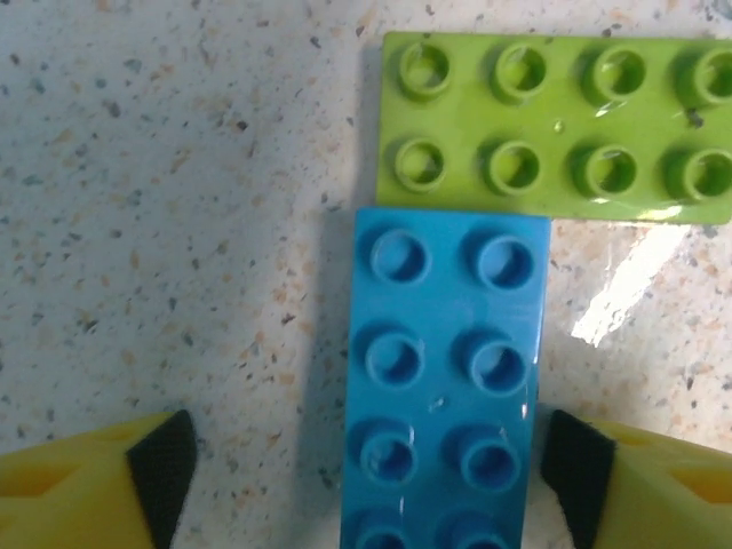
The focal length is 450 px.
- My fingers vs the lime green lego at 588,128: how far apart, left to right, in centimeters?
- 3.7cm to the right
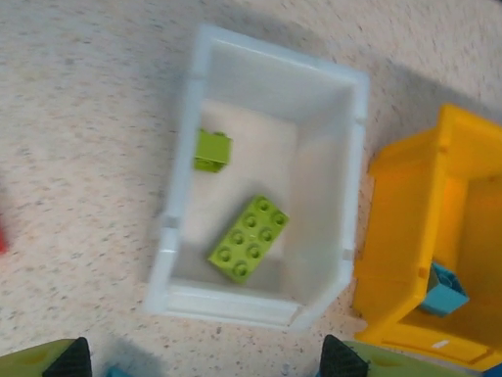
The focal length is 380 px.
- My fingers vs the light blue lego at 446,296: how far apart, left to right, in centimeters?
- 19.6cm to the right
